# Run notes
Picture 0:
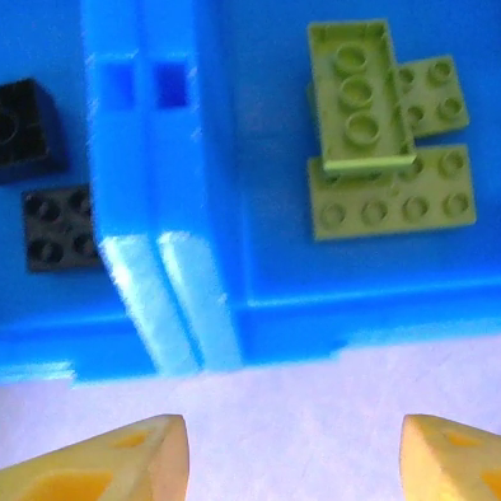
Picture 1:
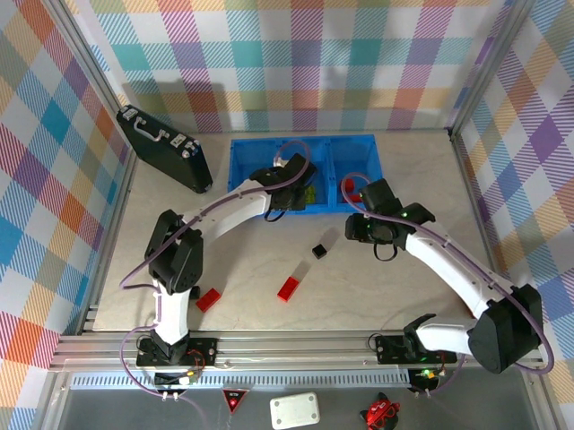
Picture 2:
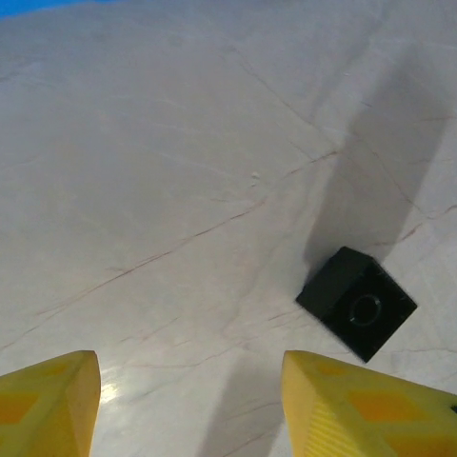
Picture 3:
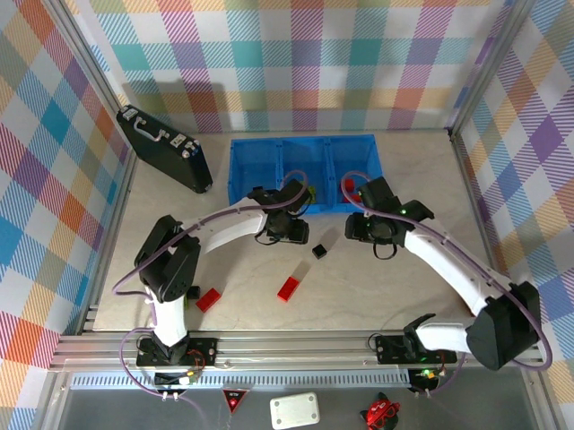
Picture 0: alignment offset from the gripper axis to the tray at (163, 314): Left: 31 mm / up: 6 mm.
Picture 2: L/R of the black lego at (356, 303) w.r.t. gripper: Right.
